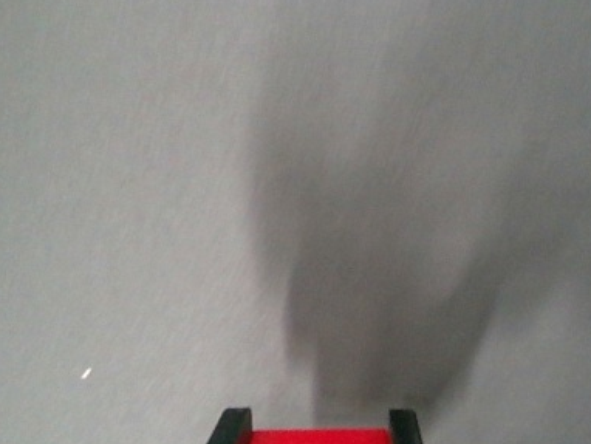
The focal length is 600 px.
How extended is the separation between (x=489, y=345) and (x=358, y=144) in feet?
0.231

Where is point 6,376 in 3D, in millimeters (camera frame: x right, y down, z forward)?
(-91, 49, 196)

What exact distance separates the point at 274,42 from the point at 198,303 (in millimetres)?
78

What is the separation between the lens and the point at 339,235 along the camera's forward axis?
170 mm

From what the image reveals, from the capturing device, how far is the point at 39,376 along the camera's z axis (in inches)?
7.65

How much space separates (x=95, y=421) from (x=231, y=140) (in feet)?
0.335

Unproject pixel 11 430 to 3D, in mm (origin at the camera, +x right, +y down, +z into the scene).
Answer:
(-92, 68, 201)

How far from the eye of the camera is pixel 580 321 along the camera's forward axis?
165 mm

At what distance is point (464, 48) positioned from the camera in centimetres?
15.4

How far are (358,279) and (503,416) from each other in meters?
0.062

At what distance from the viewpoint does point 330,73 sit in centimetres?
16.0

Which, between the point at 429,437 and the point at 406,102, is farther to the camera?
the point at 429,437

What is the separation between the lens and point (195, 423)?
0.625 ft

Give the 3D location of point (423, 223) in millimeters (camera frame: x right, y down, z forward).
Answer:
(36, 0, 166)

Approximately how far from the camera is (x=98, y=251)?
0.182 metres

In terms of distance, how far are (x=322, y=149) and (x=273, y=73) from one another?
24mm

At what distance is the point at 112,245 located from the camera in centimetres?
18.0

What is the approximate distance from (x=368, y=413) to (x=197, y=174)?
0.089m

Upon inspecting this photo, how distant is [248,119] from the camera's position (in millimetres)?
166

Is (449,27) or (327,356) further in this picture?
(327,356)

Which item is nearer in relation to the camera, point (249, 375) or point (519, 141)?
point (519, 141)
